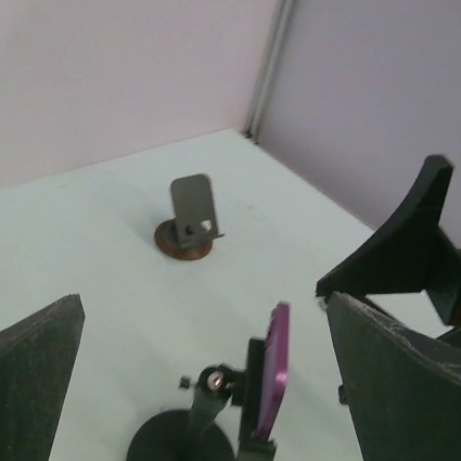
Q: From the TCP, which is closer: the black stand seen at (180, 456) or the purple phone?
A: the purple phone
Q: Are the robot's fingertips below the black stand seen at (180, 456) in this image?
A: no
